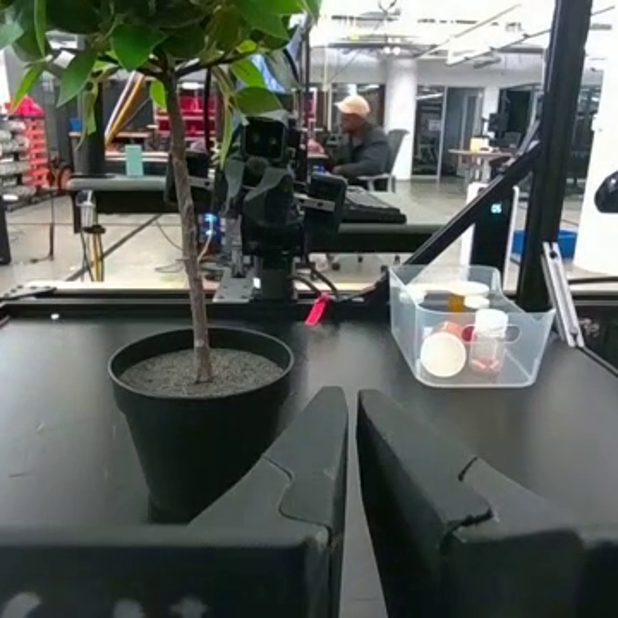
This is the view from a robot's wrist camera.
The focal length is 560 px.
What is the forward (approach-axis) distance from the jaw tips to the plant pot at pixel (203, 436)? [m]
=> 0.204 metres in the pointing direction.
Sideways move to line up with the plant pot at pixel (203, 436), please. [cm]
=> Best guess: 7.3 centimetres to the left.
